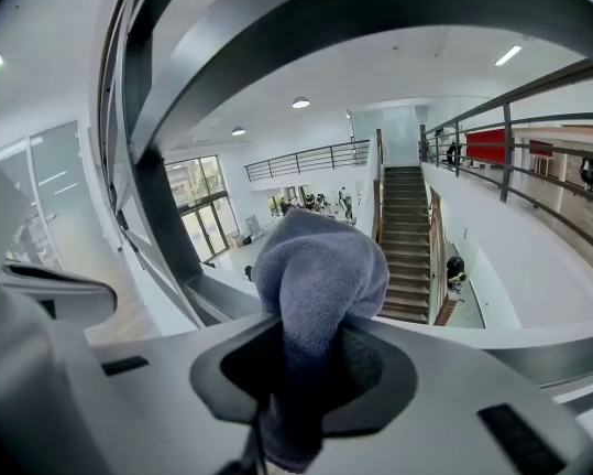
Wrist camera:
Question: Which is closer to where the photo was taken from, pixel 205,201 or the staircase at 404,240?
Answer: The staircase at 404,240

Question: Camera-to-pixel 426,187 range?
Answer: 3.77m

Question: Range to pixel 416,260?
Answer: 3.17m

Question: What's the camera depth reading for pixel 449,321?
Answer: 1.88m

Question: Which is farther away in this picture, pixel 261,143 or pixel 425,261?
Answer: Pixel 261,143

